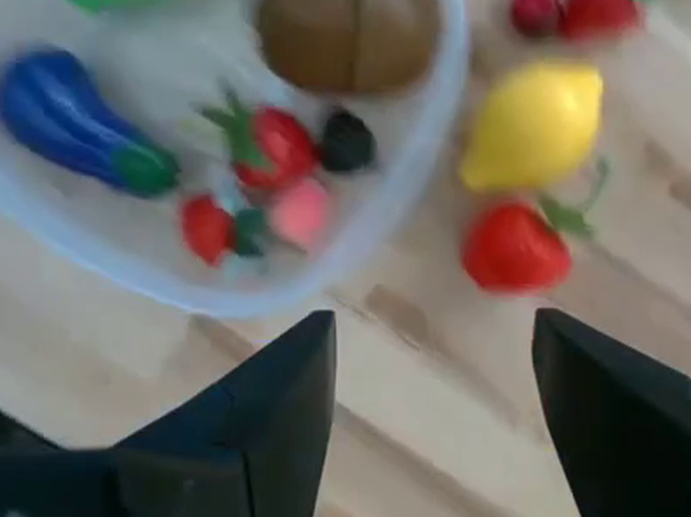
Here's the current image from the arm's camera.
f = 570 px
Out of the strawberry and the brown kiwi, closest to the camera is the brown kiwi.
Measured across, the purple eggplant comes to 0.031 m.
The scene depth at the yellow lemon is 0.201 m.
The estimate for the length of the purple eggplant is 0.066 m.
